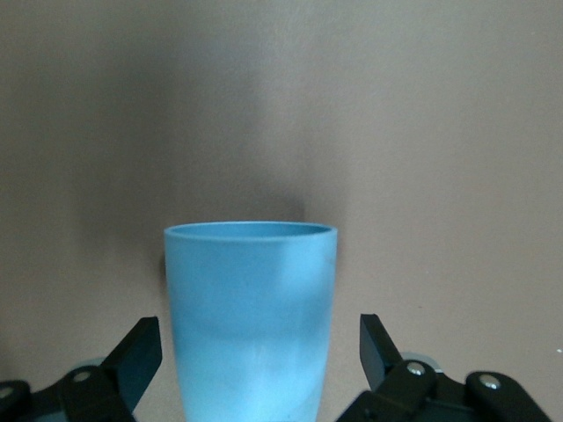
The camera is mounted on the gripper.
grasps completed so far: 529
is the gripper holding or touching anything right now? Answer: no, its fingers are open on either side of the cup and don't seem to be touching it.
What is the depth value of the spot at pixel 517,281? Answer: 22.7 cm
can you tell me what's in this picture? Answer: a light blue cup sits between two black gripper fingers against a plain greyish-beige surface.
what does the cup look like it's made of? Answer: it looks like it's made of plastic.
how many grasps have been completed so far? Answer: 529 grasps have been completed so far.
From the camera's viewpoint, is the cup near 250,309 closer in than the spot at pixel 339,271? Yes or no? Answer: Yes
